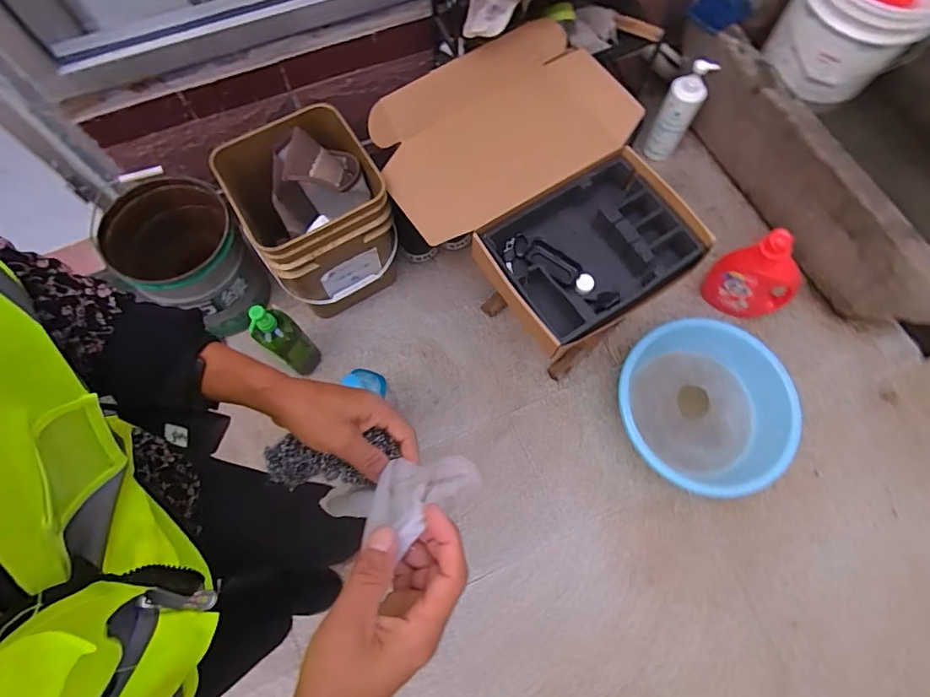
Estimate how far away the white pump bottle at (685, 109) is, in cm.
122.7
